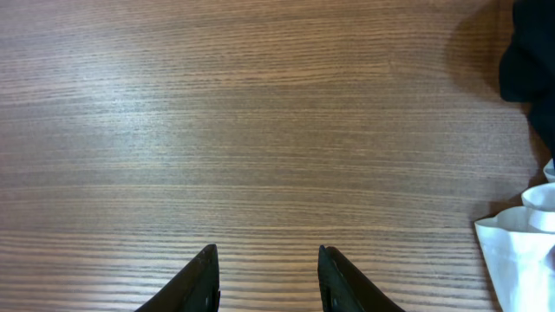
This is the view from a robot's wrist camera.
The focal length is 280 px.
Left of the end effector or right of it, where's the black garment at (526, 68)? Right
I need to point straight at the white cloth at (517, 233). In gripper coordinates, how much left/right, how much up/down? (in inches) Right: 6.7 inches and down: 2.4 inches
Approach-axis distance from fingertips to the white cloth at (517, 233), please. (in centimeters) 8.6 centimeters
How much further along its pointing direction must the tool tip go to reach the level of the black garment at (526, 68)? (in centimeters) 12.3 centimeters
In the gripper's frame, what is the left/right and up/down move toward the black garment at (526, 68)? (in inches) Right: 6.6 inches and up: 1.8 inches
